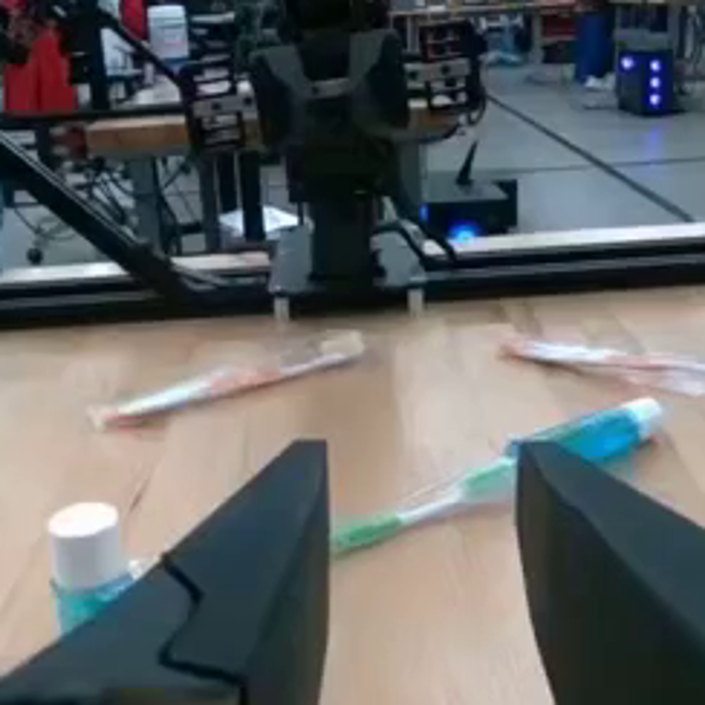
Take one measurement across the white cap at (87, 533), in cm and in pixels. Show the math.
Actual size ≈ 2.8 cm
Edges: (85, 503), (92, 586)
Apparent size = √((92 − 85)² + (586 − 503)²) = 83 px
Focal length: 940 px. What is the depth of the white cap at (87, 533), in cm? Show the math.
Distance = focal length × actual size / apparent size = 940 × 2.8 / 83 = 31.7 cm
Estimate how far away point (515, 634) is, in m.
0.373
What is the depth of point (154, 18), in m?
2.747
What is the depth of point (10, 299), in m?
0.805
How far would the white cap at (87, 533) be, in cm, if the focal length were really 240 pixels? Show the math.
Distance = focal length × actual size / apparent size = 240 × 2.8 / 83 = 8.1 cm
